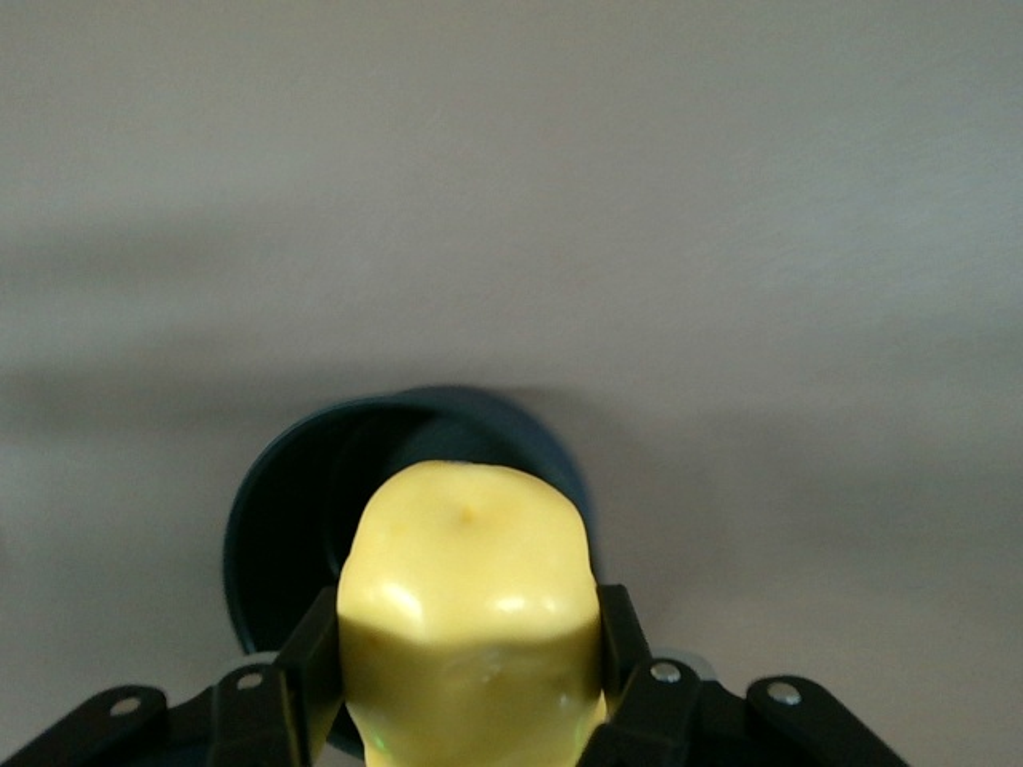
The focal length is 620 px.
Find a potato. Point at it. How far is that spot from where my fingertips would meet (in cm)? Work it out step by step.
Where the fingertips would meet: at (474, 611), depth ≈ 16.4 cm
Potato: at (472, 622), depth ≈ 13.5 cm
Ahead = object depth - fingertip depth = 13.5 - 16.4 = -2.9 cm
Right of the fingertips ≈ 0.1 cm
Down from the fingertips ≈ -0.8 cm
Straight-line distance = √(ahead² + right² + down²) = √((-2.9)² + 0.1² + (-0.8)²) = 3.0 cm
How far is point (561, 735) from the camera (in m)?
0.14
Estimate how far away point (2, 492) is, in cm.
39.8
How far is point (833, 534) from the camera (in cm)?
31.3
